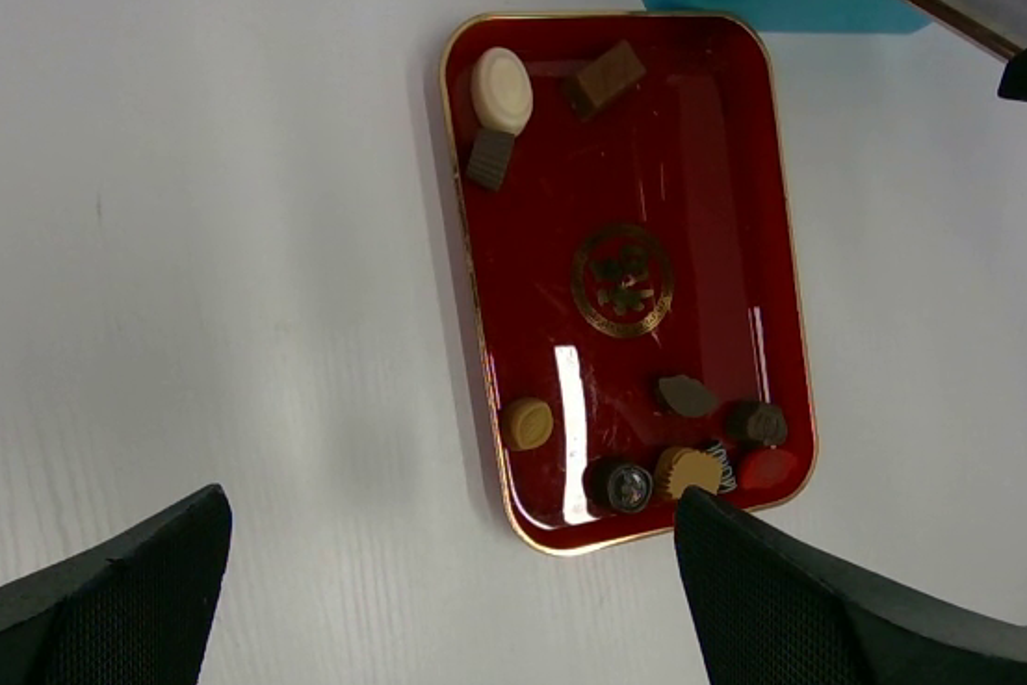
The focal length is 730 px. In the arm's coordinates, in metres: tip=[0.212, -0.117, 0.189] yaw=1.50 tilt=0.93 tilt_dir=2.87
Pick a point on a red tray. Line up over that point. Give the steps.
Red tray: pixel (675, 173)
Going straight down, the gripper lands at: (350, 470)
Error right in the picture ≈ 0.156 m
Error up in the picture ≈ 0.144 m
Picture right, in the arm's axes = (cos(yaw), sin(yaw)) = (cos(1.50), sin(1.50)) = (0.071, 0.997)
Picture up, in the arm's axes = (-sin(yaw), cos(yaw)) = (-0.997, 0.071)
Move = error right × picture right + error up × picture up = 0.156 × (0.071, 0.997) + 0.144 × (-0.997, 0.071) = (-0.132, 0.166) m
Target = tip + move = (0.212, -0.117) + (-0.132, 0.166) = (0.080, 0.049) m
Distance to move = √((-0.132)² + 0.166²) = 0.212 m
Already lined up (within 0.02 m)? 0.212 ≥ 0.02, so no
